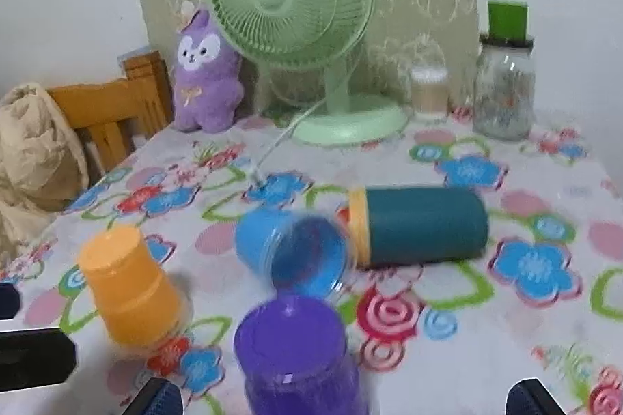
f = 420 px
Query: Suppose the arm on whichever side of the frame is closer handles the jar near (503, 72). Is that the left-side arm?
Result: no
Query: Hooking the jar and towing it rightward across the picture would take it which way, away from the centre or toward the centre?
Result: away from the centre
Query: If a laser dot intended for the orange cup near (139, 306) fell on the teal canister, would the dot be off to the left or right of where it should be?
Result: right
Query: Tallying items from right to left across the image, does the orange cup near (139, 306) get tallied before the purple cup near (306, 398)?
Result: no
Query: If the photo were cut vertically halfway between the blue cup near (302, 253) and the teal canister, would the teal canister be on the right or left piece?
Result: right
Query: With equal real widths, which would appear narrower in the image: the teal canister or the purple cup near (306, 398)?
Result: the teal canister
